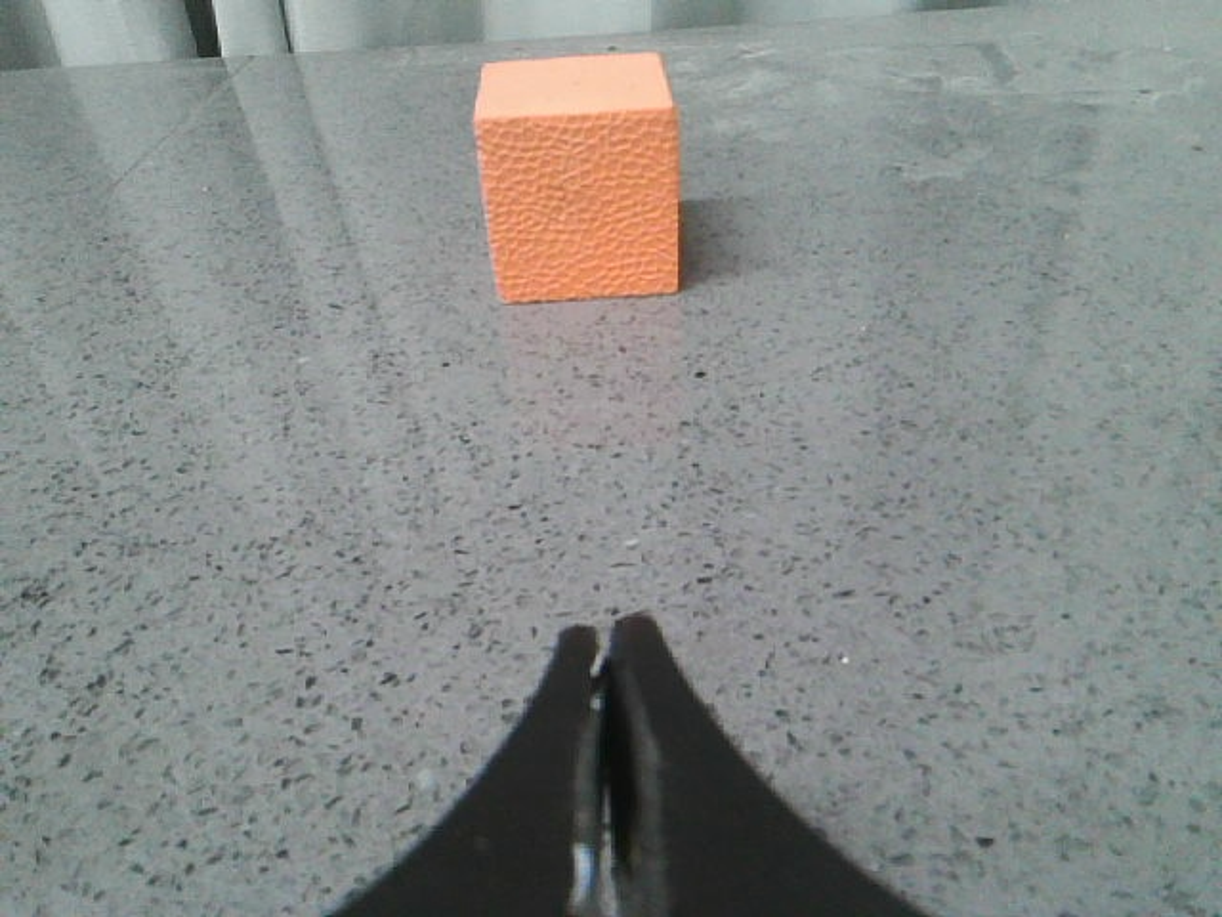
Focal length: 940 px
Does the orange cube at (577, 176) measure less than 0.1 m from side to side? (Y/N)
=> Y
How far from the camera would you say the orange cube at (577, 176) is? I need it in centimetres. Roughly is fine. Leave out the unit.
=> 28
